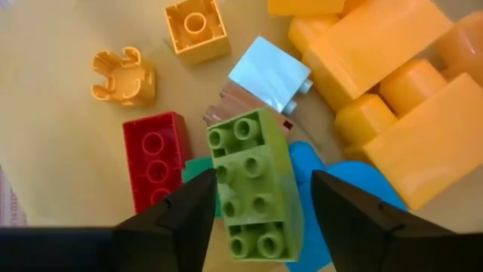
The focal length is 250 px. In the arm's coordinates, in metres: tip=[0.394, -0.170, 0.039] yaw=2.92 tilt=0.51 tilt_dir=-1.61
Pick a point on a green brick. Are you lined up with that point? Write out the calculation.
Green brick: pixel (247, 140)
Where the gripper would land: (265, 179)
Gap right in the image: about -0.008 m
Gap up in the image: about 0.017 m
Image right, in the arm's axes = (cos(yaw), sin(yaw)) = (cos(2.92), sin(2.92)) = (-0.976, 0.220)
Image up, in the arm's axes = (-sin(yaw), cos(yaw)) = (-0.220, -0.976)
Move = gap right * image right + gap up * image up = -0.008 * (-0.976, 0.220) + 0.017 * (-0.220, -0.976) = (0.004, -0.018) m
New position = tip + move = (0.394, -0.170) + (0.004, -0.018) = (0.398, -0.188) m
Length of the move = sqrt(0.004^2 + (-0.018)^2) = 0.018 m
Lined up (within 0.02 m)? 0.018 < 0.02, so yes
